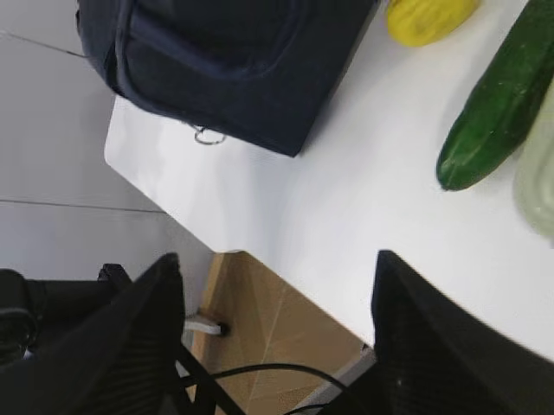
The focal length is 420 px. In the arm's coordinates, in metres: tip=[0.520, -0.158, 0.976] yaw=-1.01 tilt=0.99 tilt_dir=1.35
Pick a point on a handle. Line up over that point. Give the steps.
Handle: pixel (147, 28)
Spot straight below the gripper: (515, 278)
Offset right in the image ≈ -0.123 m
Offset up in the image ≈ 0.145 m
Image right, in the arm's axes = (cos(yaw), sin(yaw)) = (cos(-1.01), sin(-1.01)) = (0.532, -0.847)
Image up, in the arm's axes = (-sin(yaw), cos(yaw)) = (0.847, 0.532)
Move = offset right × image right + offset up × image up = -0.123 × (0.532, -0.847) + 0.145 × (0.847, 0.532) = (0.057, 0.181) m
New position = tip + move = (0.520, -0.158) + (0.057, 0.181) = (0.577, 0.023) m
Distance to move = √(0.057² + 0.181²) = 0.190 m
Lined up before the move (within 0.02 m)? 0.190 ≥ 0.02, so no
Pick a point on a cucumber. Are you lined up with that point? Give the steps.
Cucumber: pixel (497, 117)
Spot straight below the gripper: (515, 278)
Offset right in the image ≈ 0.011 m, ignoring height (the point only appears left of the landing spot because of the viewpoint)
Offset up in the image ≈ 0.091 m
Image right, in the arm's axes = (cos(yaw), sin(yaw)) = (cos(-1.01), sin(-1.01)) = (0.532, -0.847)
Image up, in the arm's axes = (-sin(yaw), cos(yaw)) = (0.847, 0.532)
Move = offset right × image right + offset up × image up = 0.011 × (0.532, -0.847) + 0.091 × (0.847, 0.532) = (0.083, 0.039) m
New position = tip + move = (0.520, -0.158) + (0.083, 0.039) = (0.603, -0.119) m
Distance to move = √(0.083² + 0.039²) = 0.092 m
Lined up (within 0.02 m)? 0.092 ≥ 0.02, so no
